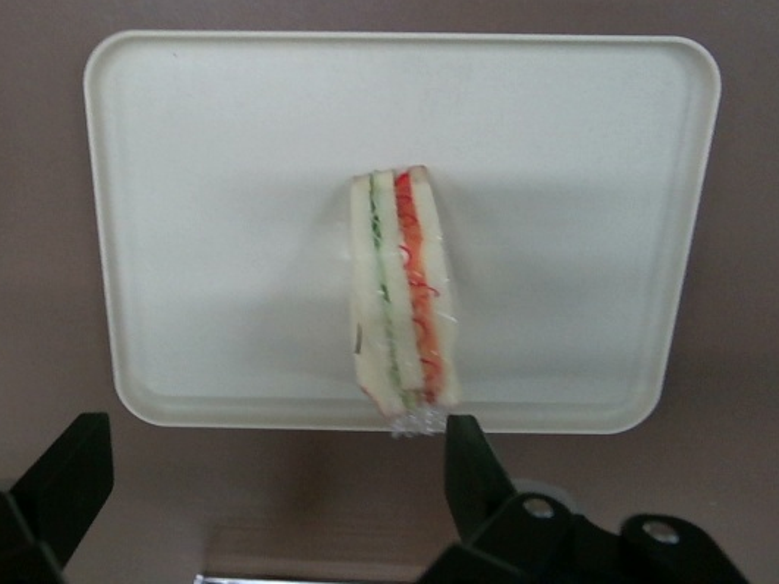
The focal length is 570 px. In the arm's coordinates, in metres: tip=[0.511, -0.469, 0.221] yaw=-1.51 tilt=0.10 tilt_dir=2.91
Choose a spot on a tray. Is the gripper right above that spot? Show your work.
Tray: at (217, 172)
Where the gripper would land: (313, 235)
Gap right in the picture ≈ -0.061 m
Gap up in the picture ≈ 0.043 m
Picture right, in the arm's axes = (cos(yaw), sin(yaw)) = (cos(-1.51), sin(-1.51)) = (0.061, -0.998)
Picture up, in the arm's axes = (-sin(yaw), cos(yaw)) = (0.998, 0.061)
Move = gap right × picture right + gap up × picture up = -0.061 × (0.061, -0.998) + 0.043 × (0.998, 0.061) = (0.039, 0.064) m
Target = tip + move = (0.511, -0.469) + (0.039, 0.064) = (0.550, -0.405) m
Length of the move = √(0.039² + 0.064²) = 0.075 m
Lined up (within 0.02 m)? 0.075 ≥ 0.02, so no
